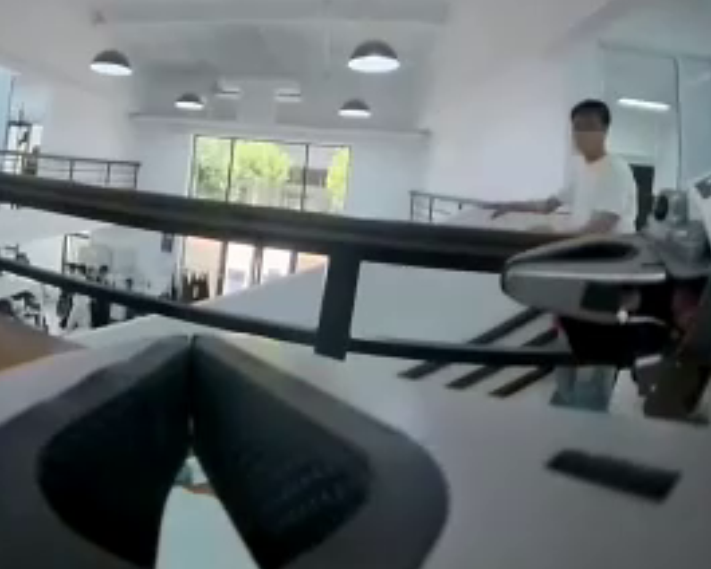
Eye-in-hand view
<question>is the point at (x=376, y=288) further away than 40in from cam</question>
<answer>yes</answer>
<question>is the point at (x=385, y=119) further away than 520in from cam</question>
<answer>no</answer>
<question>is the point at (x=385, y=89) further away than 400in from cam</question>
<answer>no</answer>
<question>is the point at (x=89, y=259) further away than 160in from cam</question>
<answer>yes</answer>
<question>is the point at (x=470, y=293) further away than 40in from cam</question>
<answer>yes</answer>
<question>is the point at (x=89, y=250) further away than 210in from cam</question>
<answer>yes</answer>
